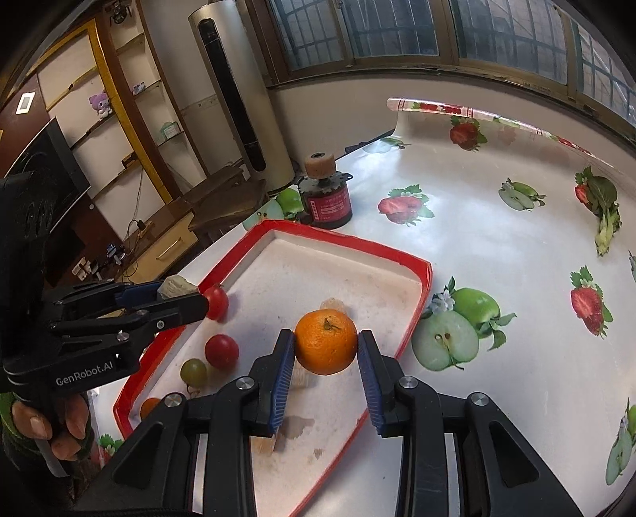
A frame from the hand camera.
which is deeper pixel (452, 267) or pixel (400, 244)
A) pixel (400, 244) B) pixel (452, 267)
A
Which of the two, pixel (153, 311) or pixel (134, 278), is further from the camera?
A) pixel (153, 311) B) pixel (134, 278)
B
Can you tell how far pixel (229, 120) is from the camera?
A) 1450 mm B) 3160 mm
A
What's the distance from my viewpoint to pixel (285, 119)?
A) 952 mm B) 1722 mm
B
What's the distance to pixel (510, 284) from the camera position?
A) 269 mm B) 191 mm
B
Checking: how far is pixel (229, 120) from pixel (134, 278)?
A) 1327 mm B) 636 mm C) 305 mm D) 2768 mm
A
